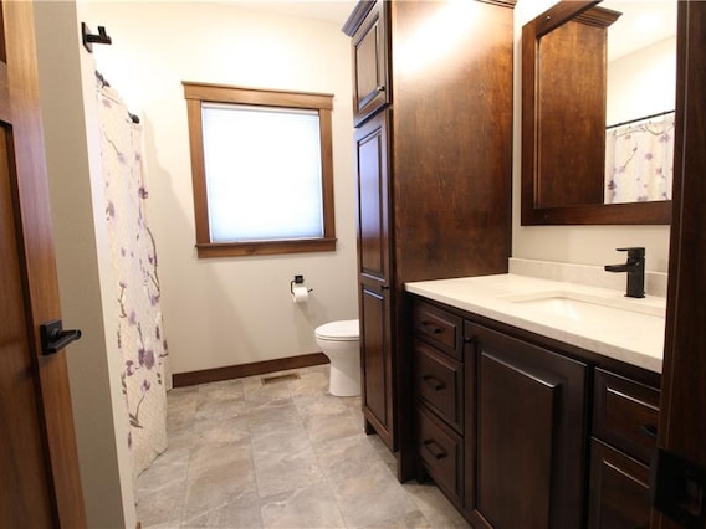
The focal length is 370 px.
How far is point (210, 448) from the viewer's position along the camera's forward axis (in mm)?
2010

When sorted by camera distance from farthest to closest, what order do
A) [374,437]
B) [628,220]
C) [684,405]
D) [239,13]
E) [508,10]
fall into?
[239,13] > [374,437] > [508,10] > [628,220] > [684,405]

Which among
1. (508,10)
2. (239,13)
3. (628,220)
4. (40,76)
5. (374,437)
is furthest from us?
(239,13)

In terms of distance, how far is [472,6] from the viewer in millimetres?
1689

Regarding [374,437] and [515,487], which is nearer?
[515,487]

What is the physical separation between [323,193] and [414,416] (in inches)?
75.9

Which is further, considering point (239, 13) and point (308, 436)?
point (239, 13)

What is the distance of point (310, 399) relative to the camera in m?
2.56

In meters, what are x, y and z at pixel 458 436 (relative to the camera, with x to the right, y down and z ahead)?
(0.39, 0.64, 1.38)

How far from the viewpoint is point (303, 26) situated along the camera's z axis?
9.48 ft

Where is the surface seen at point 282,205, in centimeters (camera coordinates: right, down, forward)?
(-57, -48, 299)

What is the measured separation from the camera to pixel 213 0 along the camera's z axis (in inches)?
103

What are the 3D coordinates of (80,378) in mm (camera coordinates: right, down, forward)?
(-899, 375, 1208)

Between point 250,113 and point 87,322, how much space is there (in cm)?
214

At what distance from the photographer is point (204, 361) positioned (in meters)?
2.84

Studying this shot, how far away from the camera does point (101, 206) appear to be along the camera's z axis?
1265mm

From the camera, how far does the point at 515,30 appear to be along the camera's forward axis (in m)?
1.76

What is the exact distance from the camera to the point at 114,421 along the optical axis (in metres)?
1.25

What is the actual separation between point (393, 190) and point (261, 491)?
148cm

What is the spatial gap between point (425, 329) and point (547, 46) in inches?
52.6

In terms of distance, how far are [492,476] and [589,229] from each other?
1.02 meters

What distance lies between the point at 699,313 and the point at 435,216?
1.40m

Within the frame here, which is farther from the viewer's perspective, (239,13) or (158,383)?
(239,13)
